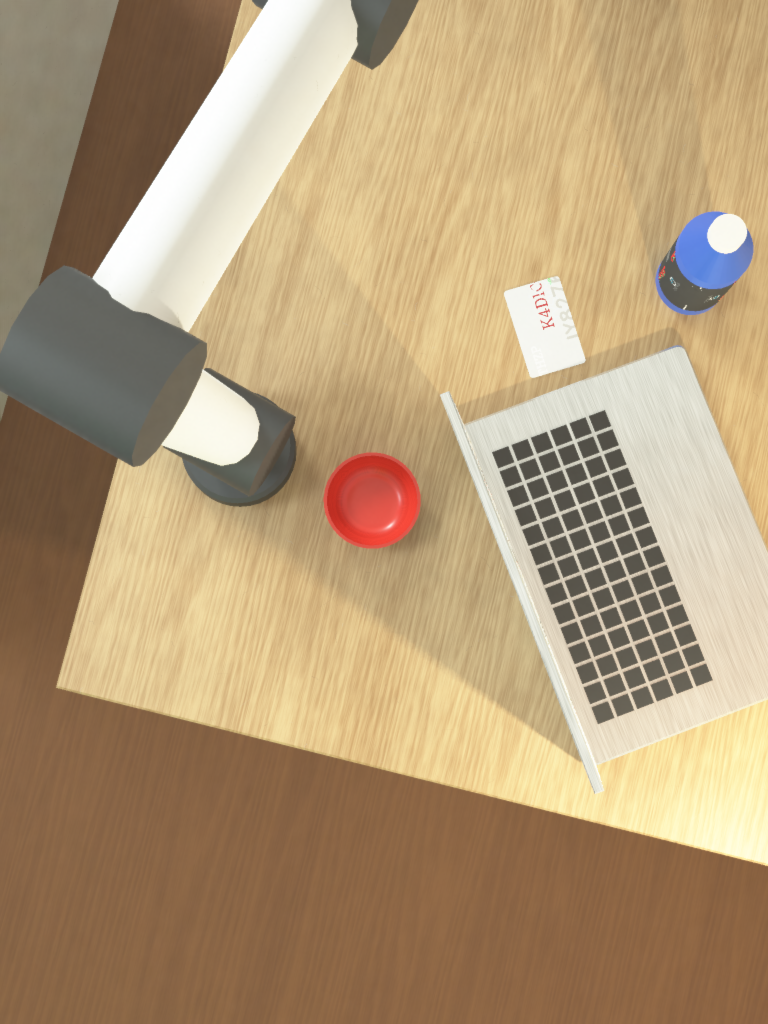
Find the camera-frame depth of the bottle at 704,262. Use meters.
I'd say 1.29 m.
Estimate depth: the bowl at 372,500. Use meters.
The depth is 1.38 m.
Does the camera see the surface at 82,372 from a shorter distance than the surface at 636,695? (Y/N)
Y.
